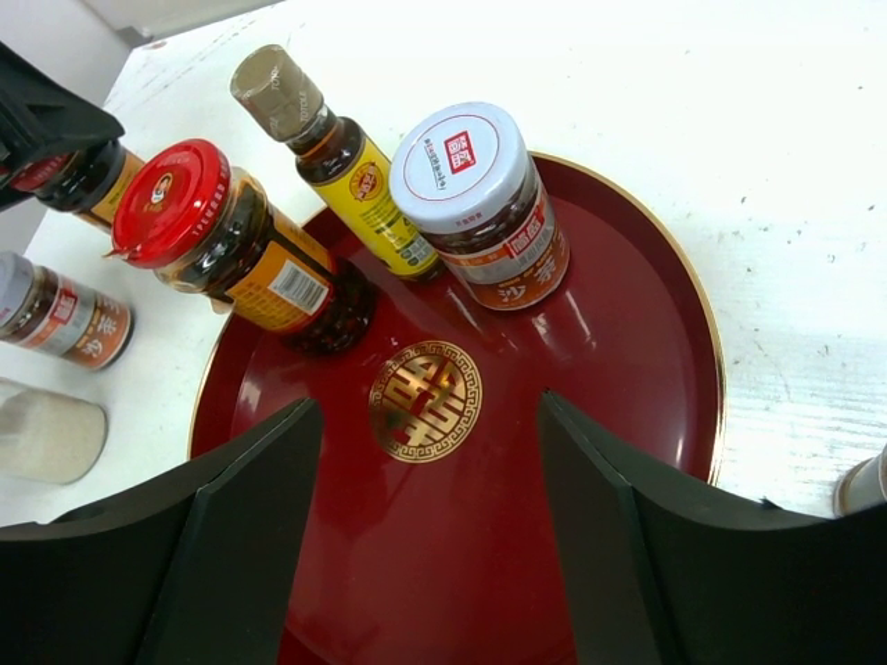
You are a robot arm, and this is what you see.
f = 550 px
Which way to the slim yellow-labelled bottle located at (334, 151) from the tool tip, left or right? From what I can see, left.
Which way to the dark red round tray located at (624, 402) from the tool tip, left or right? From what I can see, right.
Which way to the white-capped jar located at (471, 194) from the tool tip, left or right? From what I can see, right.
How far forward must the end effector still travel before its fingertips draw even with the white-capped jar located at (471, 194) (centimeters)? Approx. 10.4 cm.
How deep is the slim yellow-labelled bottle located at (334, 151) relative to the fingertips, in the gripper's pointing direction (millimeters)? 140 mm or so.
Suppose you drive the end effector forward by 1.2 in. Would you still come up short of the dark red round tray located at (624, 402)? yes
